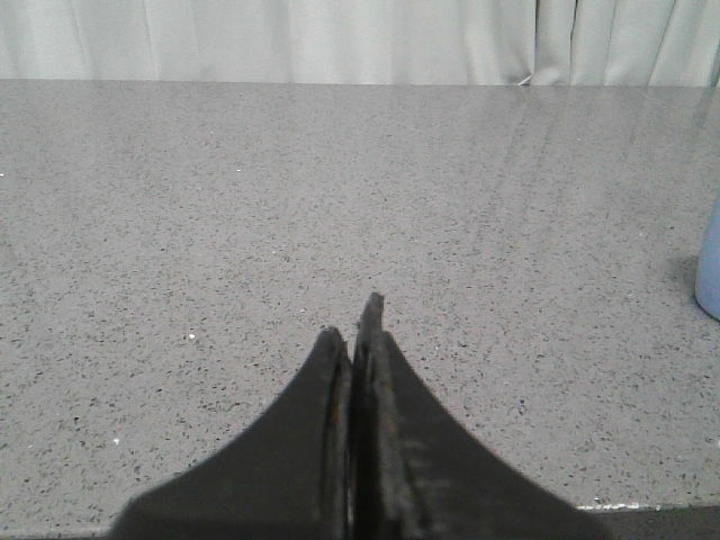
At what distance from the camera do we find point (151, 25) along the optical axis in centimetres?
72.8

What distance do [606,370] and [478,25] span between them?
22.26 inches

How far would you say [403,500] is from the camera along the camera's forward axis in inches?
2.42

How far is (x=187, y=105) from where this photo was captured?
0.694 metres

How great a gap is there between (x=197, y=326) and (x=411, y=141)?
0.353 metres

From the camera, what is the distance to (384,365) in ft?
0.315

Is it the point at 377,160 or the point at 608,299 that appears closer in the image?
the point at 608,299

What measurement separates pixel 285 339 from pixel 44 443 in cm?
13.8

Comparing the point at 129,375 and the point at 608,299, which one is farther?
the point at 608,299

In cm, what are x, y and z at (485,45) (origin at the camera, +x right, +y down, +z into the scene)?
(17.4, -27.8, 77.4)

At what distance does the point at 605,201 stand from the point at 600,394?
24.8 centimetres

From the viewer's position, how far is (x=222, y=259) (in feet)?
1.376

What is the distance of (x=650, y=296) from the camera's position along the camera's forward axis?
39.8 centimetres

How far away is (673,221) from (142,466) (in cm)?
45.6

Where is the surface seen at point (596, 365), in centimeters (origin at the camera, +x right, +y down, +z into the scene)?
(14.4, 7.3, 33.9)

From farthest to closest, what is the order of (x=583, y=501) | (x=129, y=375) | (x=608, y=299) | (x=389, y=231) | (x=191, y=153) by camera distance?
(x=191, y=153) > (x=389, y=231) > (x=608, y=299) > (x=129, y=375) > (x=583, y=501)

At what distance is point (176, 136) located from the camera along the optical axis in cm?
61.1

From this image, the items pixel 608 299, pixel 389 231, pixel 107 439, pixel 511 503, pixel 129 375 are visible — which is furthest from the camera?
pixel 389 231

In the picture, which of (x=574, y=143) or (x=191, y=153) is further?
(x=574, y=143)

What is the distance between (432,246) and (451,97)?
0.374 metres

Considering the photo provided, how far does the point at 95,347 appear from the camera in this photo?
340mm

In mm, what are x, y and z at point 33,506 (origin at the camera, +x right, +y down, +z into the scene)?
(-150, 120, 254)

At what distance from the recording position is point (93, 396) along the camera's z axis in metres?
0.308
